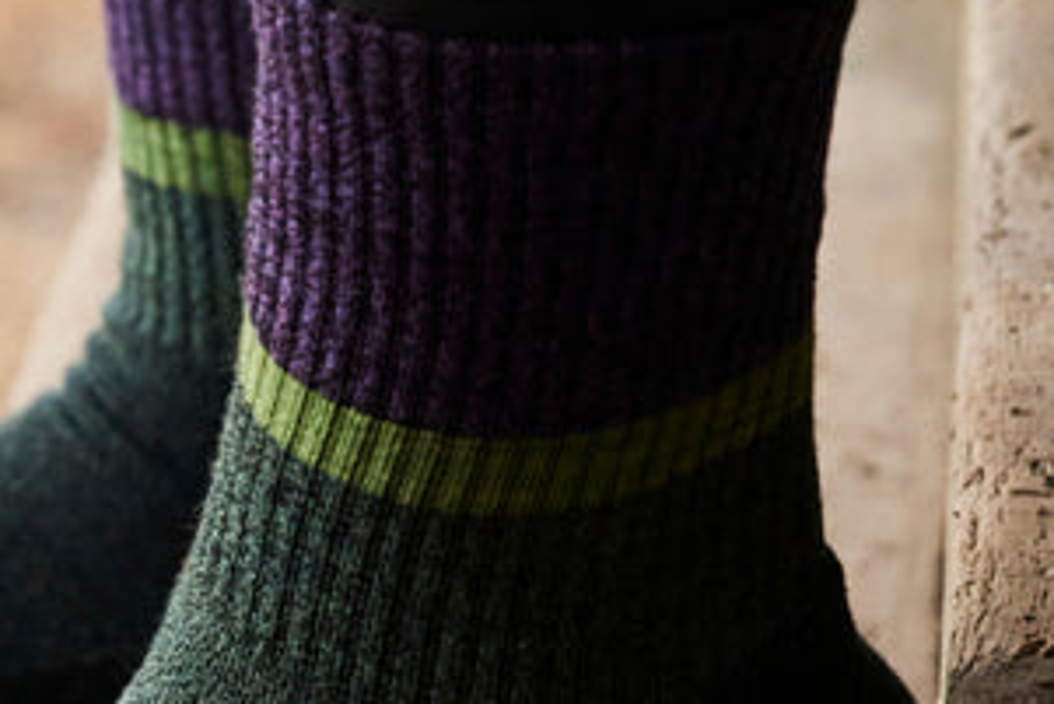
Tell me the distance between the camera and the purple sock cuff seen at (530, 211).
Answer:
62.3 cm
